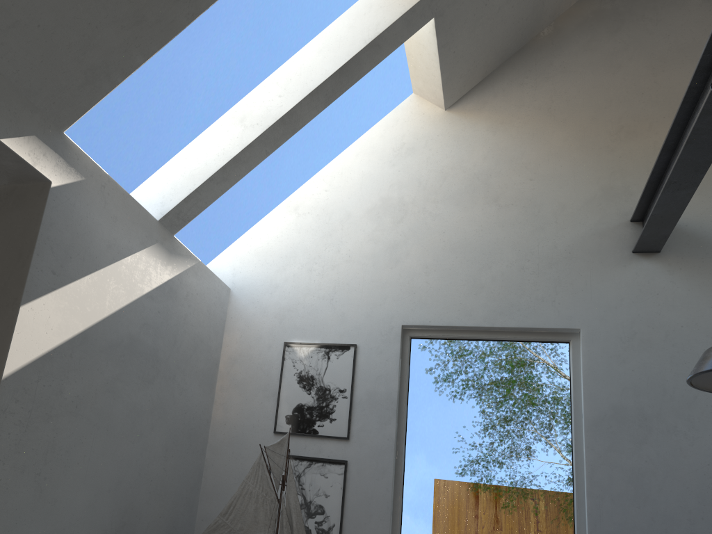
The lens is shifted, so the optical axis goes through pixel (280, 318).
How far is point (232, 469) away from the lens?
3.74 metres

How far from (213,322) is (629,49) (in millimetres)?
3137

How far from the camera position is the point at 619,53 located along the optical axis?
3.81 m

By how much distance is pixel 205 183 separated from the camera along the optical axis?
3.26 m

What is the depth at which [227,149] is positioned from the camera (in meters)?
3.27

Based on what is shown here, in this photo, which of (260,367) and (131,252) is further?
(260,367)

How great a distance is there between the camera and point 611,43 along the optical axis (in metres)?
3.85

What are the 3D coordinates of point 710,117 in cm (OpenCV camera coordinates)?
(163, -76, 229)

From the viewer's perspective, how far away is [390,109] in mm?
11593

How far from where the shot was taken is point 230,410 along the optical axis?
387 centimetres

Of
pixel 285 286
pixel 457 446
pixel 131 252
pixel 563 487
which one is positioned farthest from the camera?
pixel 285 286

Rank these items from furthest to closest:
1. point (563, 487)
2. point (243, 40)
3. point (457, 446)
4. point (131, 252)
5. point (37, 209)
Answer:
point (243, 40)
point (457, 446)
point (563, 487)
point (131, 252)
point (37, 209)

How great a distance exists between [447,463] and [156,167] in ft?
31.2

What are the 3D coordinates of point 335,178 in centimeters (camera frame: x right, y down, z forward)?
(39, -96, 417)

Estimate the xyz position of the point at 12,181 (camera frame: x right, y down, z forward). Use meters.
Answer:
(-1.10, -0.57, 2.51)

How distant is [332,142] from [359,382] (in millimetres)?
9174

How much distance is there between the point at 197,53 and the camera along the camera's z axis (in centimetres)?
1060

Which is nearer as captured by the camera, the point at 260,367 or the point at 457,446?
the point at 457,446

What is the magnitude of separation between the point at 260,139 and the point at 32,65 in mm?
1282

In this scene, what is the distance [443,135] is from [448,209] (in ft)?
1.82

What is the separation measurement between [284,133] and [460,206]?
1250 millimetres

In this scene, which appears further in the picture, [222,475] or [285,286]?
[285,286]

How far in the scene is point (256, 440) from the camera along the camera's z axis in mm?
3750
